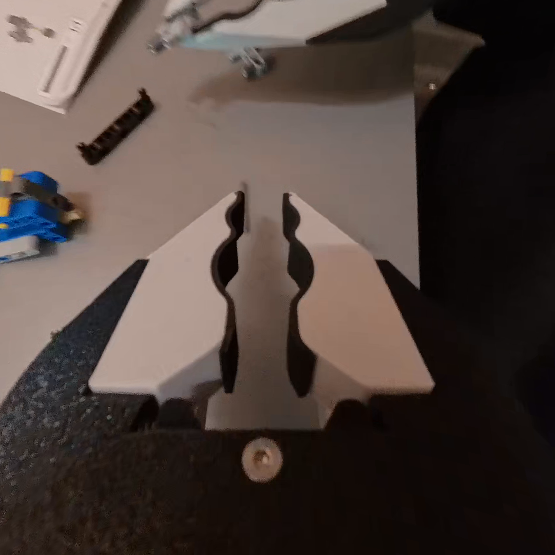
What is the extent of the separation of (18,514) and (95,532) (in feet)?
0.04

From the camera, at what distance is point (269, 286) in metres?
0.19

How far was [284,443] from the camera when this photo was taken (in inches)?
2.21

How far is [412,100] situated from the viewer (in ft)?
0.72

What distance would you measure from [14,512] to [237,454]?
0.03m

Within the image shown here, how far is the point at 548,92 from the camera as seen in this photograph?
0.16 m

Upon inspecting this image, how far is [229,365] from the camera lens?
0.07m

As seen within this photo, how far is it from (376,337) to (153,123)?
0.19m

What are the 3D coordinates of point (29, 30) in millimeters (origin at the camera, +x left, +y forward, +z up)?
(155, 181, 154)

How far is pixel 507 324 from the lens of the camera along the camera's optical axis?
0.17 m

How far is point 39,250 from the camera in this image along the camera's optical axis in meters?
0.17

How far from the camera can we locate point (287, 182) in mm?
199

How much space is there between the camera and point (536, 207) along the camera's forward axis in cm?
16.5

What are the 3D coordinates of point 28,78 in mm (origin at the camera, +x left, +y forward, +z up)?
(154, 183, 122)

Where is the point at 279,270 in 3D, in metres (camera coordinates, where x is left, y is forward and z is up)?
(0.000, 0.189, 0.006)

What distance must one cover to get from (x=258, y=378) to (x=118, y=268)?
0.311 ft

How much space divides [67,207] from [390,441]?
190 millimetres
